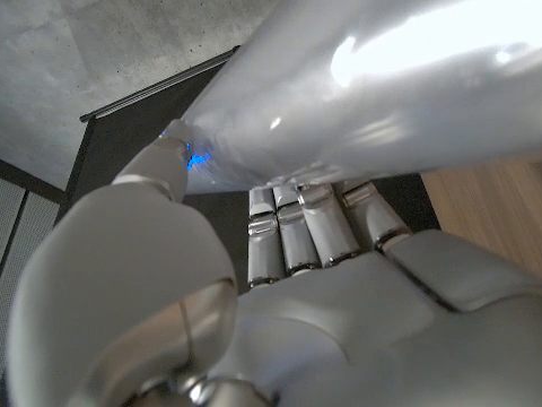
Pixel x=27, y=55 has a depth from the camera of 75.4 cm.
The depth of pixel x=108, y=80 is 85.6 cm.
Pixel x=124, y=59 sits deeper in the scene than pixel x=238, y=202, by 27.4 cm.
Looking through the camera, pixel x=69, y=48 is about 75.4 cm away.
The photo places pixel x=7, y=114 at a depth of 91.0 cm.
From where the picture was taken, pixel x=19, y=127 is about 96.3 cm away.
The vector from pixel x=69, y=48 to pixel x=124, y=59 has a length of 15.1 cm.
